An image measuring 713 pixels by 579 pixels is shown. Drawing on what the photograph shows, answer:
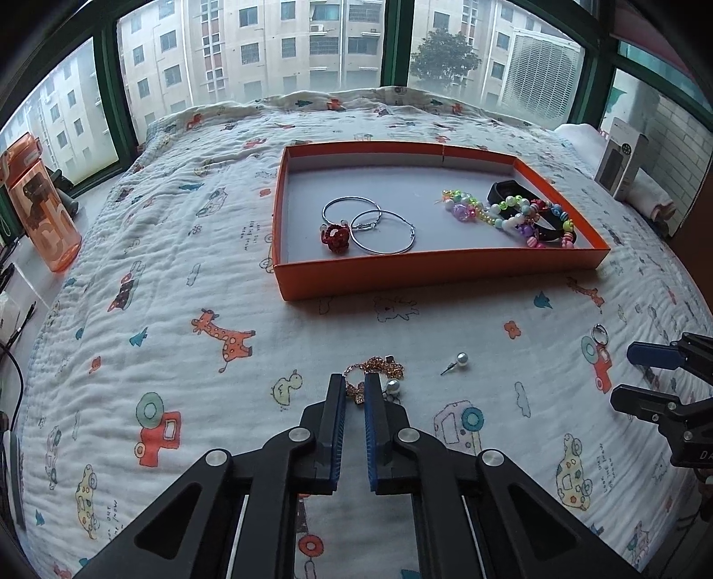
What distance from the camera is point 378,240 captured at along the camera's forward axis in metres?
0.20

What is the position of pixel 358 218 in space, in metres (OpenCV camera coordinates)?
(0.001, -0.074, 0.215)

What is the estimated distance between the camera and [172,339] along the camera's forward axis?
0.473 ft

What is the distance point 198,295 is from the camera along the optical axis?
0.544 feet

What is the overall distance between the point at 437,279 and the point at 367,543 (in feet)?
0.51

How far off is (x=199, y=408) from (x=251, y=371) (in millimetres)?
36

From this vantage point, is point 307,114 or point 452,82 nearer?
point 307,114

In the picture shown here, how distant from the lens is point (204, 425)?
11.6 cm

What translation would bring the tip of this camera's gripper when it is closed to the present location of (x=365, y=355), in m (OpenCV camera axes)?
(0.004, -0.011, 0.014)

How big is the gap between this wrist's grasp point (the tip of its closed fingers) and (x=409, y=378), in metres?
0.03

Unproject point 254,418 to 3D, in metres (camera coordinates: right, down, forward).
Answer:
(-0.051, 0.053, 0.121)

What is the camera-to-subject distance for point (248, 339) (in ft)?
0.48

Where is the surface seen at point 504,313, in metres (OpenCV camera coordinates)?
(0.098, 0.003, 0.164)

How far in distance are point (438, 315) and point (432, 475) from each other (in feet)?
0.37

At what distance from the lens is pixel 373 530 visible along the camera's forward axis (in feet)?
0.30

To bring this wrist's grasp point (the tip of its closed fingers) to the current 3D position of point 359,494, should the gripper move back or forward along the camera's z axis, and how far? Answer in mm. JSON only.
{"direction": "back", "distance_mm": 29}

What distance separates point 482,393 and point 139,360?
208mm

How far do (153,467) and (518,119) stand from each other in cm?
87.1

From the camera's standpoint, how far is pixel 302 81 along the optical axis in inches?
15.98

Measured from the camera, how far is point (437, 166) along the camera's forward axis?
0.29m

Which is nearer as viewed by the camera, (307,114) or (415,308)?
(415,308)

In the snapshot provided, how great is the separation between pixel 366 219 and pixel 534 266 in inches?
5.47

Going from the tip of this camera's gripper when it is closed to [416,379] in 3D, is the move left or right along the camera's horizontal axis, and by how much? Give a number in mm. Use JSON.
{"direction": "right", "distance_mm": 31}

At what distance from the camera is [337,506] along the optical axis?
0.321 feet

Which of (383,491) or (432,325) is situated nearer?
(383,491)

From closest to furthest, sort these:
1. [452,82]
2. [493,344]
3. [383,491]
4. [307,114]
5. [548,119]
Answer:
1. [383,491]
2. [493,344]
3. [307,114]
4. [452,82]
5. [548,119]

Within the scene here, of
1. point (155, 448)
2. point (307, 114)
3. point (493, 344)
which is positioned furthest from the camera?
point (307, 114)
